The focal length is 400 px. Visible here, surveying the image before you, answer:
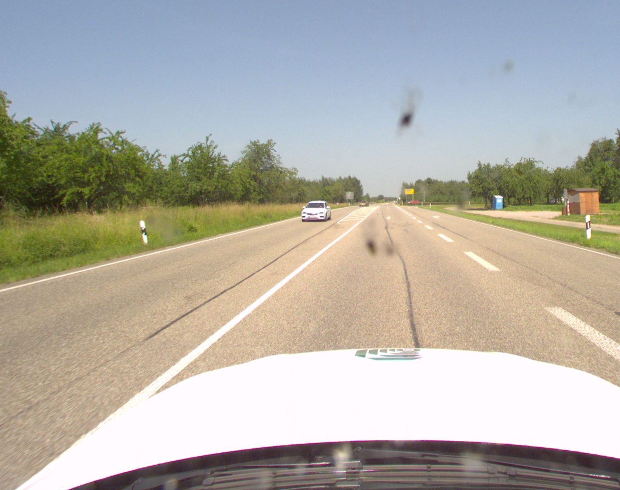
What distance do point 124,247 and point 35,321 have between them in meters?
8.52

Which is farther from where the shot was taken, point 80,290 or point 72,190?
point 72,190

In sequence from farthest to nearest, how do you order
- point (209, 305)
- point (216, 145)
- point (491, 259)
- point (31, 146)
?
1. point (216, 145)
2. point (31, 146)
3. point (491, 259)
4. point (209, 305)

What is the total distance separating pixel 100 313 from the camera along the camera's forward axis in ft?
20.7

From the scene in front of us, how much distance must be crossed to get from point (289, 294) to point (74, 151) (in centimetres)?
3250

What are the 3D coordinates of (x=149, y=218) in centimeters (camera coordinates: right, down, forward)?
(-717, -133, 2024)

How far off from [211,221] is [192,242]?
30.2 ft

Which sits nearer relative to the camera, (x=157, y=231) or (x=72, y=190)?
(x=157, y=231)

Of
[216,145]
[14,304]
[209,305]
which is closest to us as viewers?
[209,305]

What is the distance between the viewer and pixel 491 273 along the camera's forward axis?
769 centimetres

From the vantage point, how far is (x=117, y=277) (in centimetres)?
907

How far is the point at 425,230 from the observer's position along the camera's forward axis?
18800mm

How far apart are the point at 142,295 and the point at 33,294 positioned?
1.86 meters

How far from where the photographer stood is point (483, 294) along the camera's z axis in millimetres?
6055

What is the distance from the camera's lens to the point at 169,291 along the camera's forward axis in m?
7.58

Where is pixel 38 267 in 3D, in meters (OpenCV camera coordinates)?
(-5.95, 0.42, 10.47)

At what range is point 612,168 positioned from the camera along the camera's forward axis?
61012mm

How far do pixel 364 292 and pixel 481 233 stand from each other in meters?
11.7

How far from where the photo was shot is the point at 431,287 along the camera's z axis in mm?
6698

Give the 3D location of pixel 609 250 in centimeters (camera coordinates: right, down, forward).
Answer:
(831, 22, 990)

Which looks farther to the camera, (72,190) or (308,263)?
(72,190)

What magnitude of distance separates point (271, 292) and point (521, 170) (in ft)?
216

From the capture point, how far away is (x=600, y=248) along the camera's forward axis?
410 inches
